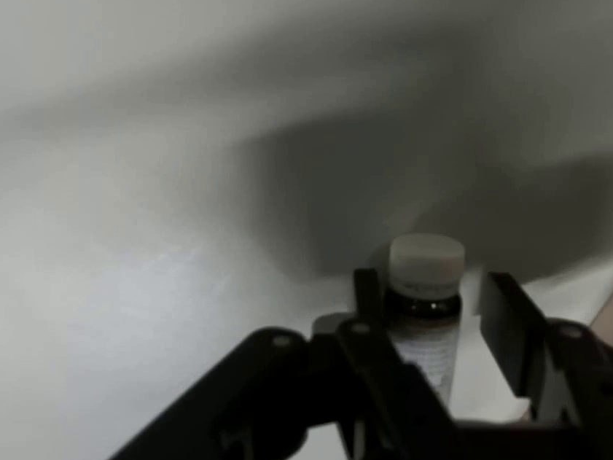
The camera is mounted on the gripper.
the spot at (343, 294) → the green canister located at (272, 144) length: not in frame
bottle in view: yes
